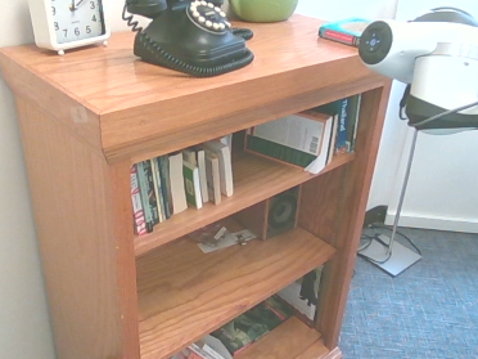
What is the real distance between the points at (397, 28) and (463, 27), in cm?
8.9
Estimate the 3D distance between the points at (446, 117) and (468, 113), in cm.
2.9
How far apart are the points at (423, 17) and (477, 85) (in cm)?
13.0
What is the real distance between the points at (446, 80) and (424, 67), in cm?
3.9
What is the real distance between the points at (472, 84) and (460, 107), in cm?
4.3
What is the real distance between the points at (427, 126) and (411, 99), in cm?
4.9
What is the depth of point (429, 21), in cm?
77.0
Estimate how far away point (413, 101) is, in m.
0.787
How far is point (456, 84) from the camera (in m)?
0.746
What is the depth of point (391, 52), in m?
0.775
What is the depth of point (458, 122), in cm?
74.3
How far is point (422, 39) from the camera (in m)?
0.761
